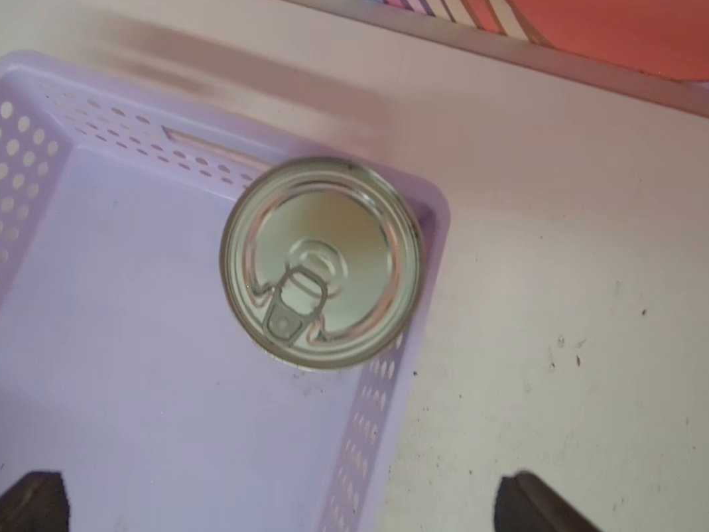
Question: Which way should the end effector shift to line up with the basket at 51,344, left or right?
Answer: left

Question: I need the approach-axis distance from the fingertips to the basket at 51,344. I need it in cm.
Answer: 16.8

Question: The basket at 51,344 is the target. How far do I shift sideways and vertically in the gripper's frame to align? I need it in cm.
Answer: 15.7 to the left / 9.4 down

